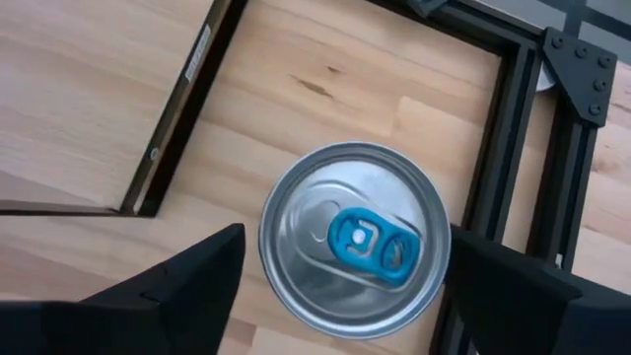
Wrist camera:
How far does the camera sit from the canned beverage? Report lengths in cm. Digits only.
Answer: 8.7
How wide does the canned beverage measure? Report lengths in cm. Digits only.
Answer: 5.3
